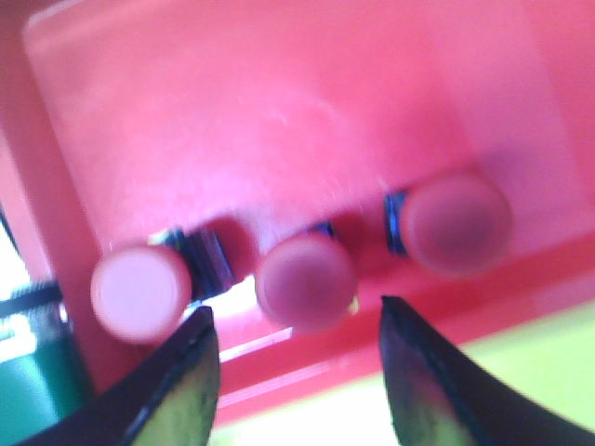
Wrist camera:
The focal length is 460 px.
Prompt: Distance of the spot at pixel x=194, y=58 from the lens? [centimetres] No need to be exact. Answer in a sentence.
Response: The spot at pixel x=194, y=58 appears at a camera distance of 25 cm.

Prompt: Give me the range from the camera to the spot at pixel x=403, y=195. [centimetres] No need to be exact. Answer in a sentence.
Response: In camera coordinates, the spot at pixel x=403, y=195 has a depth of 20 cm.

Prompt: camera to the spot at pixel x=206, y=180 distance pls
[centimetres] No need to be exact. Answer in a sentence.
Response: Looking through the camera, the spot at pixel x=206, y=180 is about 25 cm away.

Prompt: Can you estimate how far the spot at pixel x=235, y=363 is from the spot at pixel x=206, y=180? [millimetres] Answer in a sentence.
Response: A straight line from the spot at pixel x=206, y=180 to the spot at pixel x=235, y=363 would be 98 mm long.

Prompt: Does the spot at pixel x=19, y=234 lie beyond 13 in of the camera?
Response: nope

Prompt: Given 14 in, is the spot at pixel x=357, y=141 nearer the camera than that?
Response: yep

